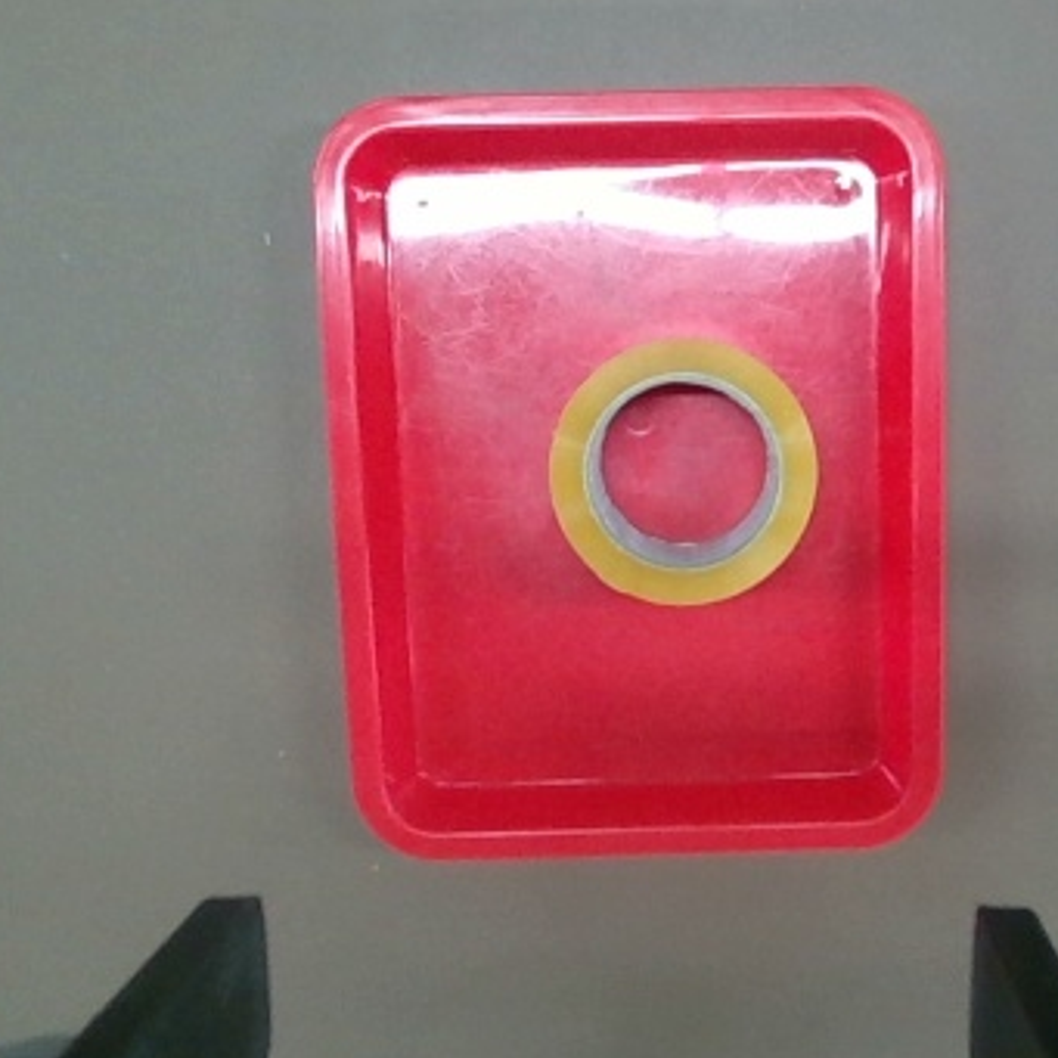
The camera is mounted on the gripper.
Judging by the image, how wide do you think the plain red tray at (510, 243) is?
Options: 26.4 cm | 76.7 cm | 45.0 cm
26.4 cm
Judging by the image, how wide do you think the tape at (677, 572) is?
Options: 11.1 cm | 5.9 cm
11.1 cm
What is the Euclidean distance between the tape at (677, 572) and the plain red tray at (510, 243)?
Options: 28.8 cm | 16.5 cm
16.5 cm
